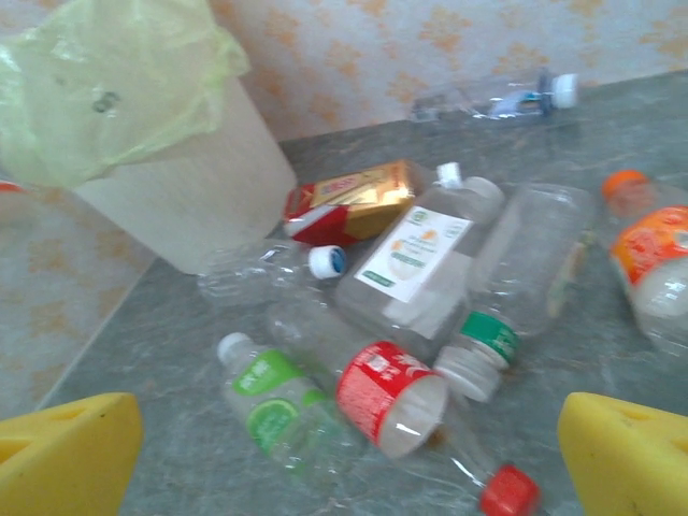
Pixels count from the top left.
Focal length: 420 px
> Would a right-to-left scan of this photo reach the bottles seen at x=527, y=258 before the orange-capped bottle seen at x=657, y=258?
no
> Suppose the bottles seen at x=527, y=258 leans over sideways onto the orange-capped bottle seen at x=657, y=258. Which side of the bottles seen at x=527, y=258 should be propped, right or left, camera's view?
right
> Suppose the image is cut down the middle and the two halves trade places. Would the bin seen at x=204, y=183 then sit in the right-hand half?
yes
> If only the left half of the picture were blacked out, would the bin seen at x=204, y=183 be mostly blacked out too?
yes
